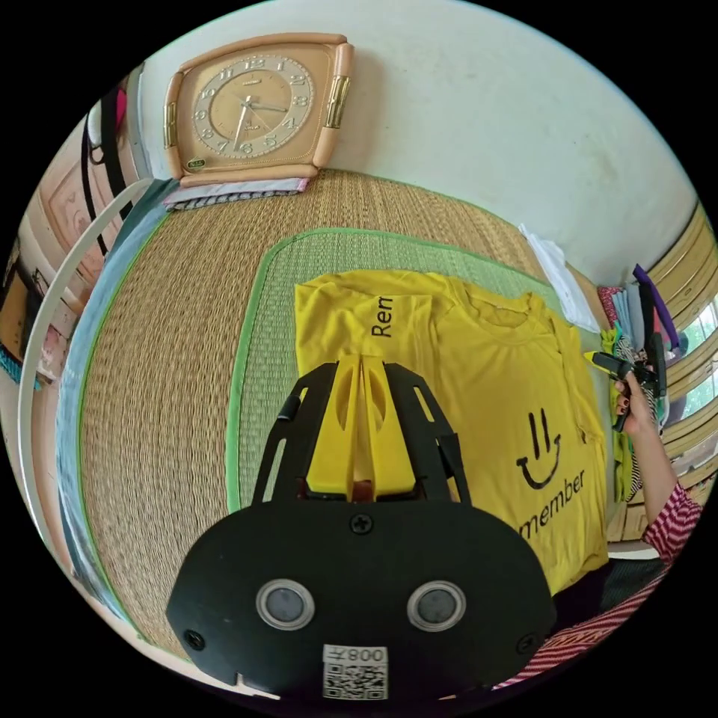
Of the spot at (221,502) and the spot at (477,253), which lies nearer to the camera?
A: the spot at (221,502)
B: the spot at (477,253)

A: the spot at (221,502)

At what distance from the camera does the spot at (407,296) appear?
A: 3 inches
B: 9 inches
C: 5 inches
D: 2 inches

B: 9 inches

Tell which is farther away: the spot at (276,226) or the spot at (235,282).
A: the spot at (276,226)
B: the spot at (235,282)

A: the spot at (276,226)

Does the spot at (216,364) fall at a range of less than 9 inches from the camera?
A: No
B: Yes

B: Yes

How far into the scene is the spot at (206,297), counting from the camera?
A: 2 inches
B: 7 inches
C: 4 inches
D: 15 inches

B: 7 inches

